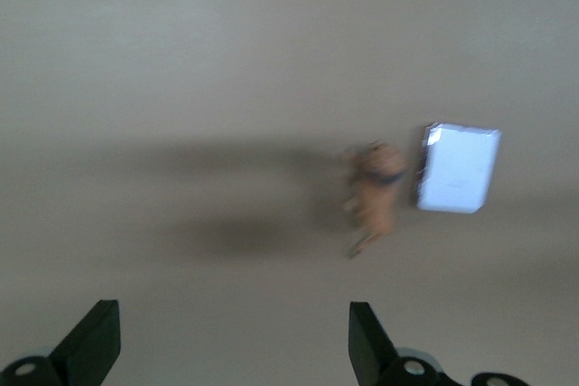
how far ahead of the gripper tips is the statue at column 375, row 197 along its axis
about 19.7 cm
Determine if the end effector, advanced 13 cm along its pointing direction, would still be short of the phone at column 457, row 168. (yes/no)
yes
sideways offset the phone at column 457, row 168 vs gripper
right: 21.6 cm
I need to line up with the statue at column 375, row 197. How far sideways?
right: 11.6 cm
